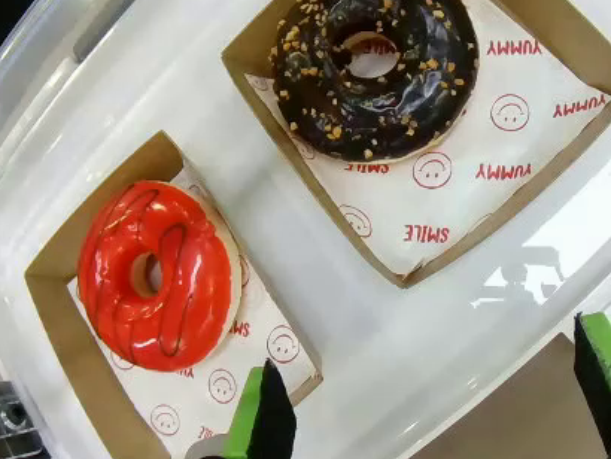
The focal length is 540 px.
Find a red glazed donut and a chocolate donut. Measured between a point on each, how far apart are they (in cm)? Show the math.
Red glazed donut: at (161, 330), depth ≈ 23.0 cm
Chocolate donut: at (353, 116), depth ≈ 21.9 cm
Difference across the image ≈ 13.1 cm
Depth difference = 23.0 − 21.9 = 1.1 cm
Total distance = √(difference across the image² + depth difference²) = √(13.1² + 1.1²) = 13.1 cm
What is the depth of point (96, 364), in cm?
26.0
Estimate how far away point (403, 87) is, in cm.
21.8
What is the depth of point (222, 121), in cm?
27.2
